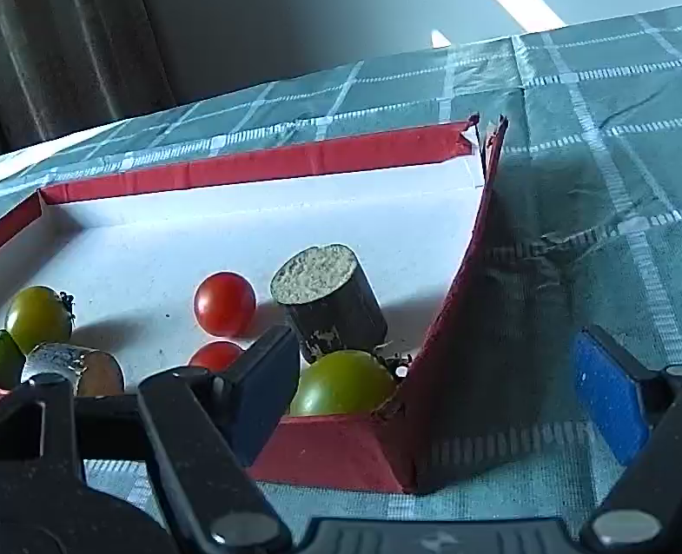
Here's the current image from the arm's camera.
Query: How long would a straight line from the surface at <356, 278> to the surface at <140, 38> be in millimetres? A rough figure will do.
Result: 1267
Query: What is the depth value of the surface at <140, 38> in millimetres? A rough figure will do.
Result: 1297
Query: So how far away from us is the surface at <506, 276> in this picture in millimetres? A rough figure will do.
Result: 252
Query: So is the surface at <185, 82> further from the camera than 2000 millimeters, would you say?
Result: nope
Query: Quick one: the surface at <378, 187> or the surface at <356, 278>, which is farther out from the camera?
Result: surface at <378, 187>
